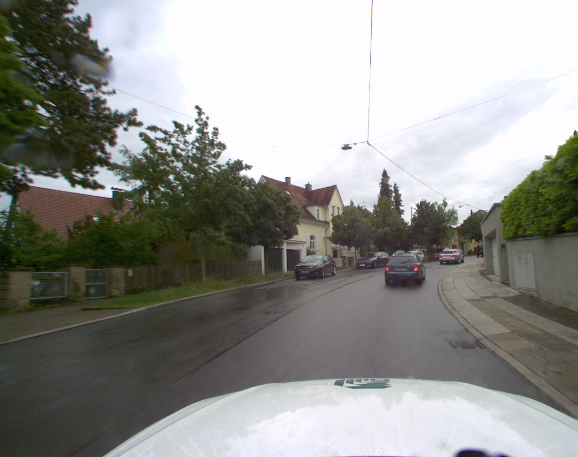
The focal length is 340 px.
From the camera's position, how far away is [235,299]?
1267 cm

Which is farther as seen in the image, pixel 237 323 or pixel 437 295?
pixel 437 295

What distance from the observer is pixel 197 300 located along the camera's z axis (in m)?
13.0

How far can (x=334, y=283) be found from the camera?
652 inches

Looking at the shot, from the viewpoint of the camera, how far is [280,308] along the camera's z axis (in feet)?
32.5

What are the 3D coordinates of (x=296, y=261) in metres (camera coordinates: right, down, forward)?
(0.93, 3.04, 31.88)

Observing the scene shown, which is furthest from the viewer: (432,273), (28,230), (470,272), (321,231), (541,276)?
(321,231)

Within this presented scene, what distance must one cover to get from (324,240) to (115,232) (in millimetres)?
26485

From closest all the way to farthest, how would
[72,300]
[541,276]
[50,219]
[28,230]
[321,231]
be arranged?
[541,276]
[72,300]
[28,230]
[50,219]
[321,231]

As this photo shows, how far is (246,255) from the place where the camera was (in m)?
28.0

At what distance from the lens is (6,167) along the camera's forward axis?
916 centimetres

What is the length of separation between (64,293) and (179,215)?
482cm

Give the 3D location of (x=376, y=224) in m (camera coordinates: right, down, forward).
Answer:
(10.22, -0.51, 38.34)

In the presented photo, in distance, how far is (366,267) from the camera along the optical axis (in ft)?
105

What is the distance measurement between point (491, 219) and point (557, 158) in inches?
350

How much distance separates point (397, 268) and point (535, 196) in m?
7.19

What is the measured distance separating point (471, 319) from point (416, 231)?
139 ft

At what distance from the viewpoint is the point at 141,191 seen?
22.3m

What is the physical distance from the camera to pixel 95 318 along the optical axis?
10.2 metres

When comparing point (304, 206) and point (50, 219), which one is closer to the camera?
point (50, 219)

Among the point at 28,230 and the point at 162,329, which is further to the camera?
the point at 28,230

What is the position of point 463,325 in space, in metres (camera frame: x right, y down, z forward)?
(3.55, 1.95, 6.29)

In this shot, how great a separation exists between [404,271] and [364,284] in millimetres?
2289
